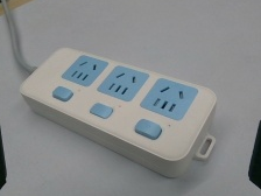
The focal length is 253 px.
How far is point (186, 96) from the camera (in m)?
0.191
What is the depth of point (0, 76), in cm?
30.4
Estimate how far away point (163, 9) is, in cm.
32.0
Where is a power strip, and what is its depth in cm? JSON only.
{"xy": [121, 106], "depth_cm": 19.9}
